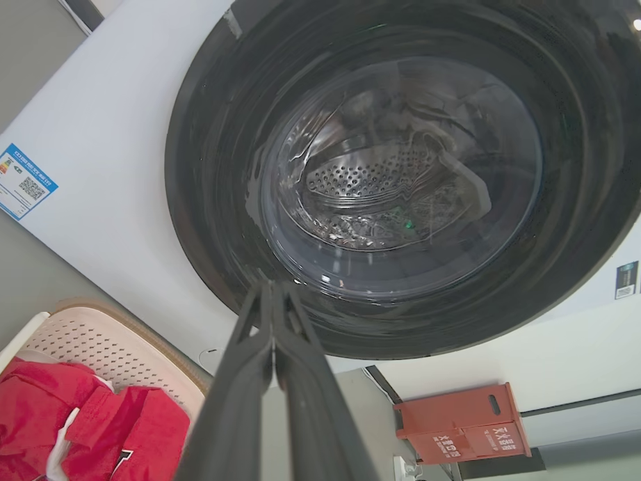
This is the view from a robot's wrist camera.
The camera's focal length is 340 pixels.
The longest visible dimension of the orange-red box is 467 mm.
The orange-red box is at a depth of 1332 mm.
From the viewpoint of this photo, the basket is 414 mm away.
